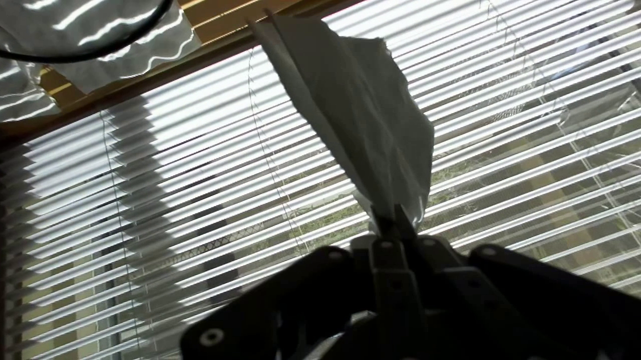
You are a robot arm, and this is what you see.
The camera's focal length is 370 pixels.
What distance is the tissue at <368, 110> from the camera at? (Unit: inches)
6
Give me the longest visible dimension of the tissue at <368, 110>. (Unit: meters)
0.10
